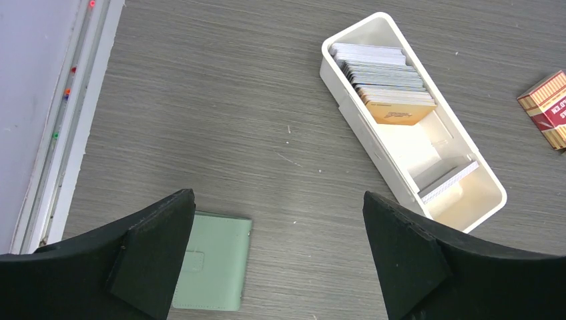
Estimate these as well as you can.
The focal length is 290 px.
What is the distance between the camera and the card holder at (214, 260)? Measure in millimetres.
Roughly 327 millimetres
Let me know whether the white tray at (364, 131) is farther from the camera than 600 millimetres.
No
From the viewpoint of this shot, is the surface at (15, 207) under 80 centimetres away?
Yes
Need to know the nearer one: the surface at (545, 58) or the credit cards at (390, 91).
The credit cards at (390, 91)
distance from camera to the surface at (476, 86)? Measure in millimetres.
Roughly 412 millimetres
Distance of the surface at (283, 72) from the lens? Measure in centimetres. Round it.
Roughly 39 centimetres
